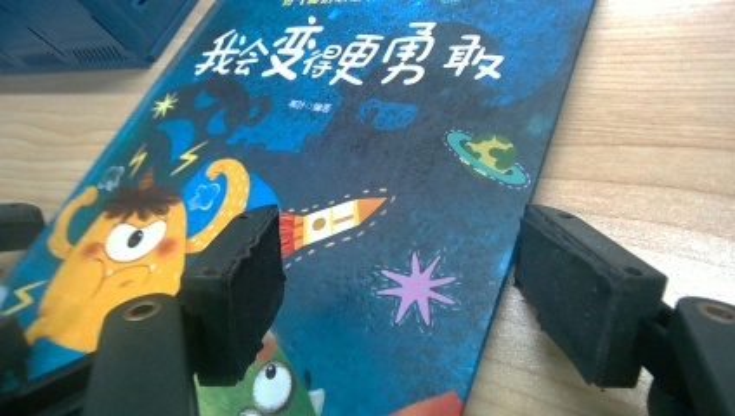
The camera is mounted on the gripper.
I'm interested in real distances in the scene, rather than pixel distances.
The distance separating point (520,247) and point (179,326) is roughly 73 mm.
The camera's distance to point (175,193) comes out to 167 mm.
Going straight from point (175,193) to point (690,252) covers 181 mm.
From the lens, point (690,252) is about 92 mm away.
Of point (37,224) and point (520,375), the shallower in depth is point (520,375).
Measured point to point, point (416,148) and point (520,375) are 68 mm apart.
From the look of it, point (520,247) is 88 mm from the camera.
Point (416,148) appears at a camera distance of 116 mm.
